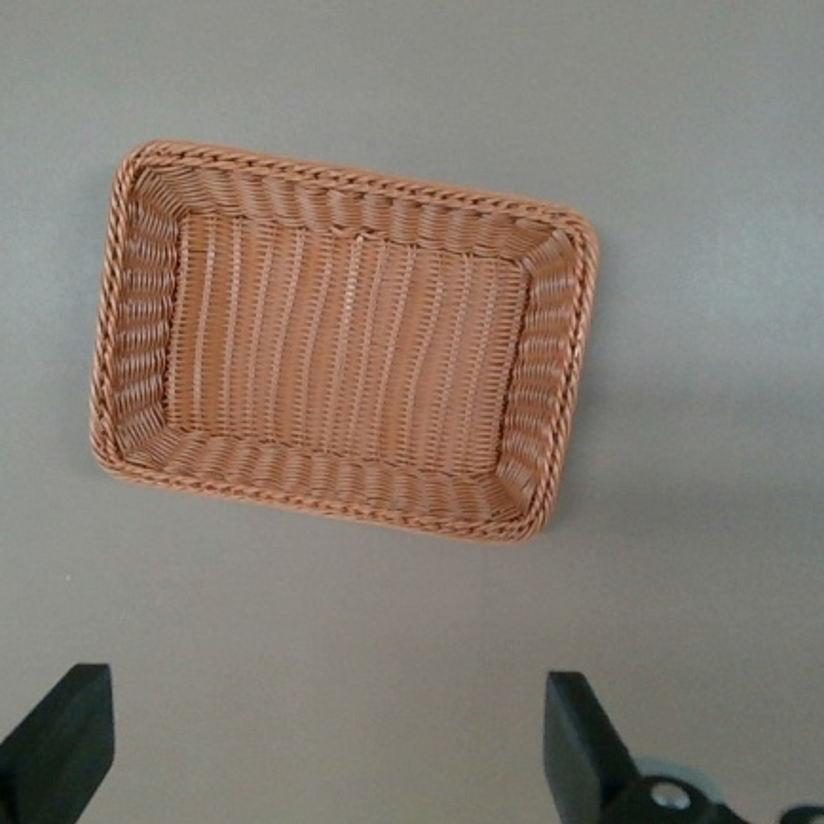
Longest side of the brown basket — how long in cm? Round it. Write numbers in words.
thirty-five centimetres
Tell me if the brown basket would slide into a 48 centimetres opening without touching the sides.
yes
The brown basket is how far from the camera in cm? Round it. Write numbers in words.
fifty-nine centimetres
